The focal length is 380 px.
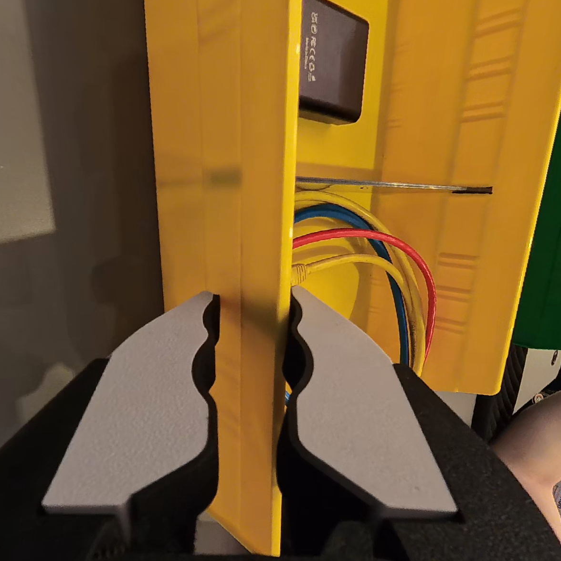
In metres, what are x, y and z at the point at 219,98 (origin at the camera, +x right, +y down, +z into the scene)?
(-0.021, -0.057, 0.130)

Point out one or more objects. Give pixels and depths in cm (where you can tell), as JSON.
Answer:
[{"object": "yellow bin", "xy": [457, 110], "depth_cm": 26.7}, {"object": "switch", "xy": [333, 60], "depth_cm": 22.1}, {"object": "thin clear divider", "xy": [392, 186]}, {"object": "ethernet cords", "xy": [399, 288]}]

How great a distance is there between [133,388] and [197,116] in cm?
10.0

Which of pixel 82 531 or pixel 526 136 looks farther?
pixel 526 136

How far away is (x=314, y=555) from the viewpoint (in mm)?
255

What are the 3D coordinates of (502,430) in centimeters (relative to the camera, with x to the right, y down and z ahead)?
(34.2, 24.1, 60.6)

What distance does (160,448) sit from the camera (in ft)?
0.221

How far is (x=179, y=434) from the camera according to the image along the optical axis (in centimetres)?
7.1

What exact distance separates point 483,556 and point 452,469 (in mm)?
15

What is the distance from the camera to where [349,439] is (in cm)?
7.3

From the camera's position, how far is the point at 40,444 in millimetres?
66

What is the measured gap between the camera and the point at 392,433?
0.075 meters

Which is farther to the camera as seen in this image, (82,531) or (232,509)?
(232,509)

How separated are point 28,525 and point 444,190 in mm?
267

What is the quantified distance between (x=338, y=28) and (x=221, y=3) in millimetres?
117

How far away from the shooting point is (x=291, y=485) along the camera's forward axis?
7.0cm

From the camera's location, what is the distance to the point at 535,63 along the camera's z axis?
0.787ft
